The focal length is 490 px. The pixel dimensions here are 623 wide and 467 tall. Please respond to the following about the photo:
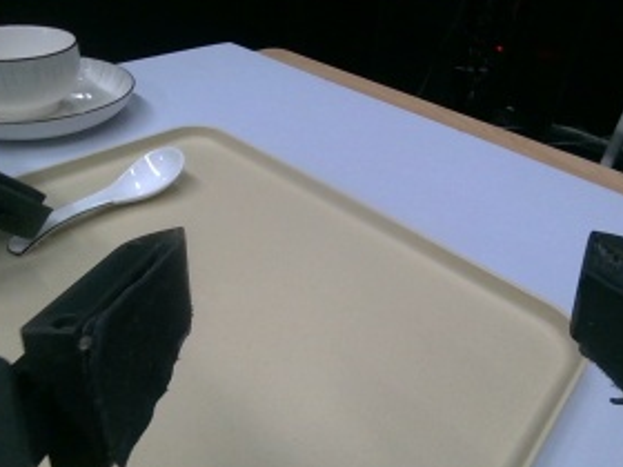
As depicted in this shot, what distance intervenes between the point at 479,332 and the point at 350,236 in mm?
113

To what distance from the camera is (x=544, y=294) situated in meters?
0.31

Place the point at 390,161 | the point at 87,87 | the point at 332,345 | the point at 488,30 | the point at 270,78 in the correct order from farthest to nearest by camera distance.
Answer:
the point at 488,30 > the point at 270,78 > the point at 87,87 > the point at 390,161 > the point at 332,345

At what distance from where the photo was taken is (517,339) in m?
0.28

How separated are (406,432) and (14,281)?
24.1 cm

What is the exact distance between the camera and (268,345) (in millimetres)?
266

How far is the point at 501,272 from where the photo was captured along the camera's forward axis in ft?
1.08

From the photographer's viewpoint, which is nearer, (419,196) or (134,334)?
(134,334)

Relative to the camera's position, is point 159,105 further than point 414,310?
Yes

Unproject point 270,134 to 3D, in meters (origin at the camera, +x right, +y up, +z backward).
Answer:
(-0.040, 0.098, -0.483)

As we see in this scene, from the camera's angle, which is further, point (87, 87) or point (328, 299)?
point (87, 87)

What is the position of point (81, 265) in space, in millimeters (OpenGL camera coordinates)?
(-144, -20, -309)

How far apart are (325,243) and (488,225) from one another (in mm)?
135

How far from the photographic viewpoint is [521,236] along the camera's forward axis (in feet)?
1.20

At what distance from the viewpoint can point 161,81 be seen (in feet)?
1.91

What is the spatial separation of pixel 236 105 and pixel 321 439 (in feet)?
1.32

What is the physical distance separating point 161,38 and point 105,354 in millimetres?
978

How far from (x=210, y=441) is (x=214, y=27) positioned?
0.97m

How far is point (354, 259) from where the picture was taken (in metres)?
0.33

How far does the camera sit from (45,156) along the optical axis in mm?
418

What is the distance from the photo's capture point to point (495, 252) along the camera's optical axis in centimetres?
34.9

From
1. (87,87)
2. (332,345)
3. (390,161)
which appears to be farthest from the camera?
(87,87)

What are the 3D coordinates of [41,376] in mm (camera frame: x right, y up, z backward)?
(-36, -19, -66)
